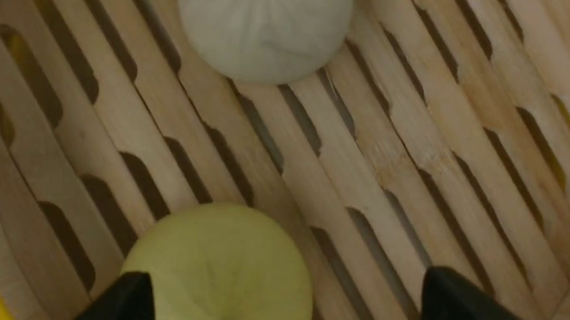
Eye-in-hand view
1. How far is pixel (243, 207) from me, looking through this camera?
6.7 in.
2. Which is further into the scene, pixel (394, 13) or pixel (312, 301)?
Pixel (394, 13).
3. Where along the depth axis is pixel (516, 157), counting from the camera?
8.4 in.
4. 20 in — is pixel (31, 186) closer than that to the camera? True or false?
True.
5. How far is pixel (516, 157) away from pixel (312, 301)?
3.7 in.
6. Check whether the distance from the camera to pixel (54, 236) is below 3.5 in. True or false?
False.
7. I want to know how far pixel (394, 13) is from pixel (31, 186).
5.3 in.
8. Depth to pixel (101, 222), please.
7.2 in.
